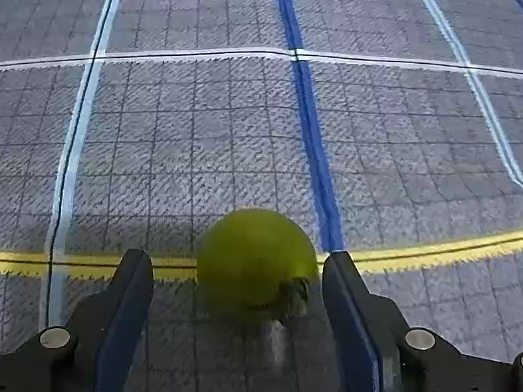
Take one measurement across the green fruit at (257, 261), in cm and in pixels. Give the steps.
Physical size ≈ 3.3 cm
Opposite edges: (257, 208), (257, 321)
Size in the image = 321 - 208 = 113 px
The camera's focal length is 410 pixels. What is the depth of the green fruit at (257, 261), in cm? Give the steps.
Distance from the camera = focal length · physical size / size in the image = 410 · 3.3 / 113 = 12.0 cm
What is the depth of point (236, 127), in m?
0.176
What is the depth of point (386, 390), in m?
0.065
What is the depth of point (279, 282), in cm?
10.9
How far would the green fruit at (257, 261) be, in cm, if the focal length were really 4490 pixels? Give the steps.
Distance from the camera = focal length · physical size / size in the image = 4490 · 3.3 / 113 = 131.1 cm
